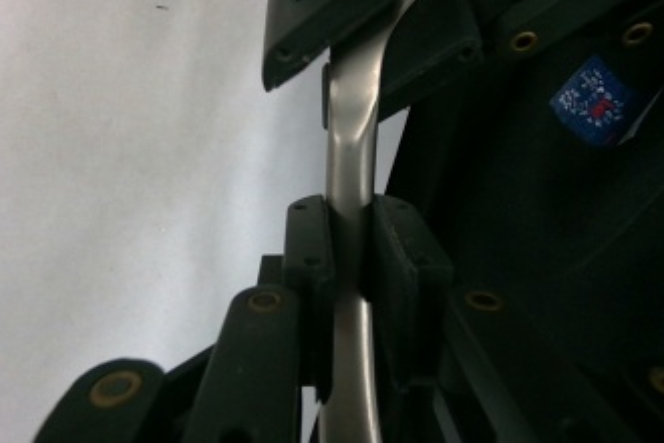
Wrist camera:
Estimate the small blue sticker's real width, not how big it looks in the image. I need it in inches. Return JSON.
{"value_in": 1.5}
